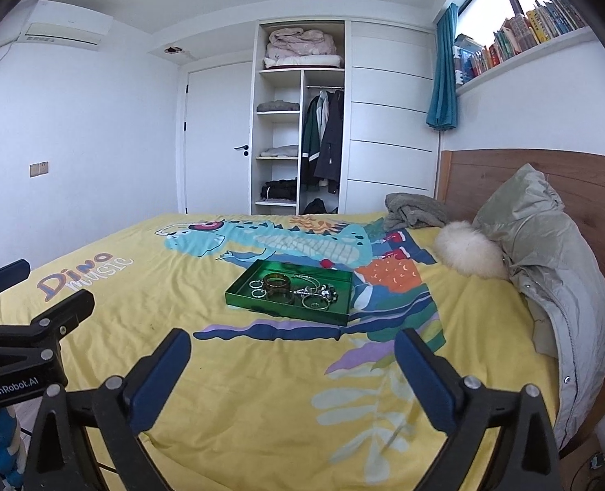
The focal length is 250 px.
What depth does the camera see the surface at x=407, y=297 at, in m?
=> 0.581 m
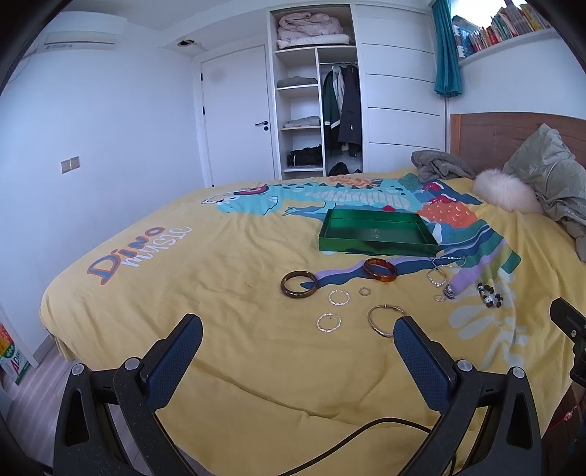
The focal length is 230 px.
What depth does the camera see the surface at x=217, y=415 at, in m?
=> 0.214 m
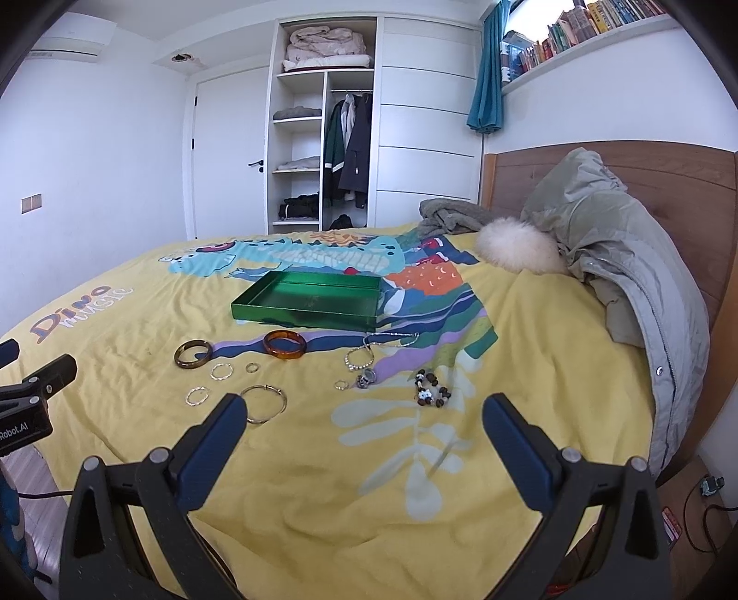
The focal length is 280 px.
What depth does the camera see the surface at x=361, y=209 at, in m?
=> 2.061 m
